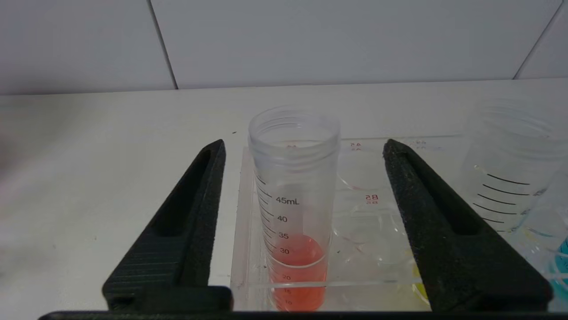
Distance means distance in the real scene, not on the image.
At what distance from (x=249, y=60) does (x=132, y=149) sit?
15.2cm

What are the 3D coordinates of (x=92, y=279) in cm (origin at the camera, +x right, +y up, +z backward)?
(-12.3, -7.9, -18.5)

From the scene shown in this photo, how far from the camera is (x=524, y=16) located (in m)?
0.286

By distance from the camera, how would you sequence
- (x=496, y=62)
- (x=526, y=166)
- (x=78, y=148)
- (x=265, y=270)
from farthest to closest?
(x=496, y=62) > (x=78, y=148) > (x=526, y=166) > (x=265, y=270)

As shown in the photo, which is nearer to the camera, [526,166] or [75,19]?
[526,166]

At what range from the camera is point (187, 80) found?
1.091 ft

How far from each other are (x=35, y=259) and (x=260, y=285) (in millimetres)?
157

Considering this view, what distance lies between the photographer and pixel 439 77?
1.100 feet

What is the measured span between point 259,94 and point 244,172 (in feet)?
0.387

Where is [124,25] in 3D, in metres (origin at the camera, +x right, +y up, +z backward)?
(-0.158, 0.133, -0.285)

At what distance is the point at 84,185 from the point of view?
0.240 m

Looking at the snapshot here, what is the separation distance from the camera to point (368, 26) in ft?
0.954

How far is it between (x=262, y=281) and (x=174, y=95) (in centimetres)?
23.9

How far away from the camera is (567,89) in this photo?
323 mm

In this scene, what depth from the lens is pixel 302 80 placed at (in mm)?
335

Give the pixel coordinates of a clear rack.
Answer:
[376, 284]

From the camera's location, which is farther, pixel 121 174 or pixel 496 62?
pixel 496 62

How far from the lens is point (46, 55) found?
306mm
